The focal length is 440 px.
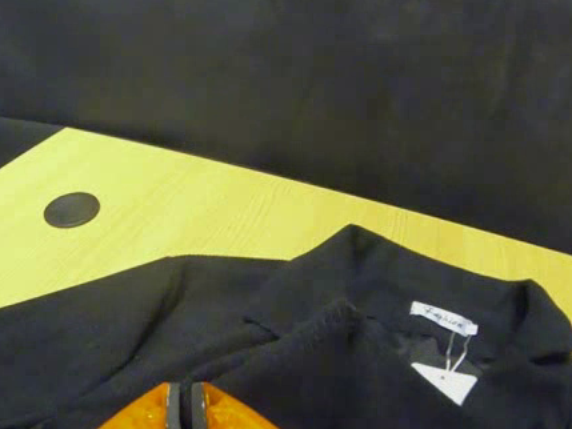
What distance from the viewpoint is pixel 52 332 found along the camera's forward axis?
0.754ft

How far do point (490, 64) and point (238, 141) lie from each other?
0.277 meters

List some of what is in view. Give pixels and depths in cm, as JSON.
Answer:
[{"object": "wooden table", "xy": [186, 216], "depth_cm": 34.5}]

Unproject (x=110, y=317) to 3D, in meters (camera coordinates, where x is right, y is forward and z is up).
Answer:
(-0.105, 0.244, -0.071)

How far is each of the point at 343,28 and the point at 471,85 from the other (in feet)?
0.416

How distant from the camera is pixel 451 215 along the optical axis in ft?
1.453

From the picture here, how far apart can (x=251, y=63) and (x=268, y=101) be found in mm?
48

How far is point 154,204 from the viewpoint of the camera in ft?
1.162

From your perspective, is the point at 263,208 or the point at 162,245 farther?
the point at 263,208

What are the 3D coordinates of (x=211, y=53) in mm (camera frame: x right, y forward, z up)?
(-68, 419, 187)

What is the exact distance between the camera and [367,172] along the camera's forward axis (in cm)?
44.4

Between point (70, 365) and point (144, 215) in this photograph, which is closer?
point (70, 365)

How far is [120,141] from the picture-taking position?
0.446 metres

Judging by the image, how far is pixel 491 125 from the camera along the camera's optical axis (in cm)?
37.3

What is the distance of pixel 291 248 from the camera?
33.2 centimetres

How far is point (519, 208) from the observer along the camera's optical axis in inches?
16.23

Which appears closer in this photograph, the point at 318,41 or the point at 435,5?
the point at 435,5

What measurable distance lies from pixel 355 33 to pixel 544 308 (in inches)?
11.54
